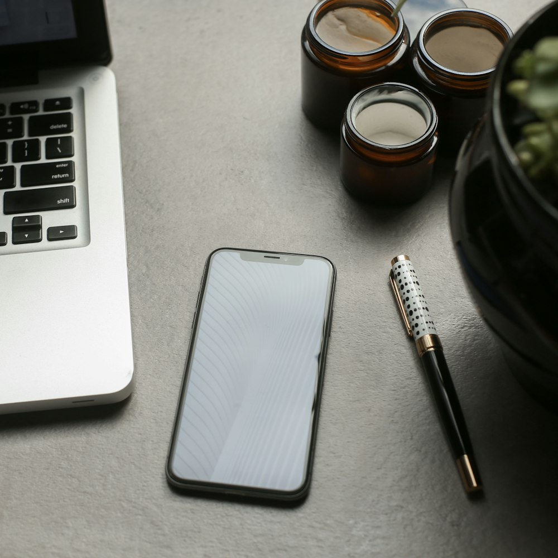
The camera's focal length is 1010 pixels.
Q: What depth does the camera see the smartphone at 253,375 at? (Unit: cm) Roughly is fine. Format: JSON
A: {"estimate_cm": 52}
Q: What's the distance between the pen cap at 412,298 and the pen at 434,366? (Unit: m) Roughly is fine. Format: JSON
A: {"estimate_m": 0.04}
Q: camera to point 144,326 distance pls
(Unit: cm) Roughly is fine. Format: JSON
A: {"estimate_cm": 54}
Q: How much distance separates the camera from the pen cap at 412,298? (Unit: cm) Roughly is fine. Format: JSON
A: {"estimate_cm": 53}
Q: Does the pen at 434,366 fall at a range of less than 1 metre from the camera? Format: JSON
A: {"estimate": true}
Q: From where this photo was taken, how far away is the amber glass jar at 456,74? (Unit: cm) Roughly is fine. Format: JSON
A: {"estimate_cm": 54}
